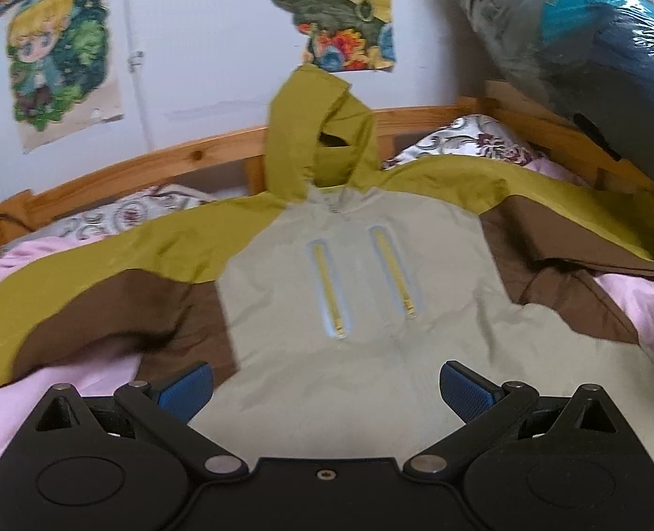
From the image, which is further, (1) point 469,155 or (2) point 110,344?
(1) point 469,155

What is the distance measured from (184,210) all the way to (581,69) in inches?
26.98

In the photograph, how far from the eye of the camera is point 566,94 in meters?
0.436

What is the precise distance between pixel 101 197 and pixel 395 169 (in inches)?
21.78

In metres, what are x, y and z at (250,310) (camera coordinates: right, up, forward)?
(-0.098, -0.058, 0.446)

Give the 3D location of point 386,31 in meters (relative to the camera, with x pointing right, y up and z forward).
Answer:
(0.134, 0.534, 0.670)

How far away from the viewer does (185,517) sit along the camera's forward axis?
0.042 metres

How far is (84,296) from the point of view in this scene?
0.307 meters

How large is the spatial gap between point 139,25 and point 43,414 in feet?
2.424

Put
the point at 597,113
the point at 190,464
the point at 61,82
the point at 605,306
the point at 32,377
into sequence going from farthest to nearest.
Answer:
the point at 61,82 > the point at 597,113 > the point at 605,306 > the point at 32,377 > the point at 190,464

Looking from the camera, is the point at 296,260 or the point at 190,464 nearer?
the point at 190,464

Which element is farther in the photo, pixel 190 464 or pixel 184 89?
pixel 184 89

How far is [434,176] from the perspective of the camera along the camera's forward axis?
1.891 ft

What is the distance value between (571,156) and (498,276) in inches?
13.93

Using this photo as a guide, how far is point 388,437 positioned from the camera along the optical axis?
0.286m

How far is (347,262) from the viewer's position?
1.641 ft

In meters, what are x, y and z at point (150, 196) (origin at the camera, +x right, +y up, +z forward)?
(-0.321, 0.128, 0.579)

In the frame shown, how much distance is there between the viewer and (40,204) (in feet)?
1.710

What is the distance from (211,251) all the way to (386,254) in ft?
0.849

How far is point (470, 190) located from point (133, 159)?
23.70 inches

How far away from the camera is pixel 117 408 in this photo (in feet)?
0.255

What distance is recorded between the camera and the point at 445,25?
694mm

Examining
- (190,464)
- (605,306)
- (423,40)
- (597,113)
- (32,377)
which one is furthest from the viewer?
(423,40)
